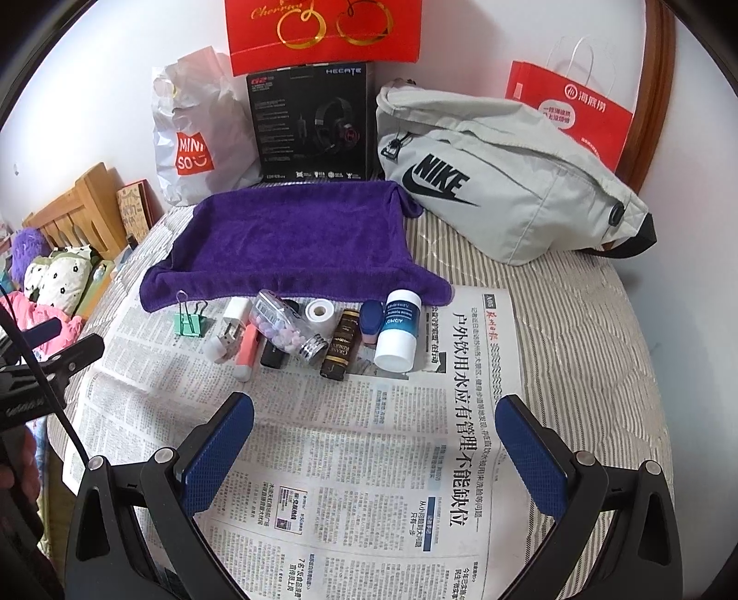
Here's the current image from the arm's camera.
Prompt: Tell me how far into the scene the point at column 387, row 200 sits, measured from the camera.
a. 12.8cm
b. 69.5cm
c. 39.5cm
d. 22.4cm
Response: c

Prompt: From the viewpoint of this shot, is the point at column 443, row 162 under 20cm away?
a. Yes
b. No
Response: b

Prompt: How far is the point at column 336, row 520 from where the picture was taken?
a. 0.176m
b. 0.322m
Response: a

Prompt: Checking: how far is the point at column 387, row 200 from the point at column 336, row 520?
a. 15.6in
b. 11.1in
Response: a

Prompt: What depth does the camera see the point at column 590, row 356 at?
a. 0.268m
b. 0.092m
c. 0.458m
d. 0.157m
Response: a

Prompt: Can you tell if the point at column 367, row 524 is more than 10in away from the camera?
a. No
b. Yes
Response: a

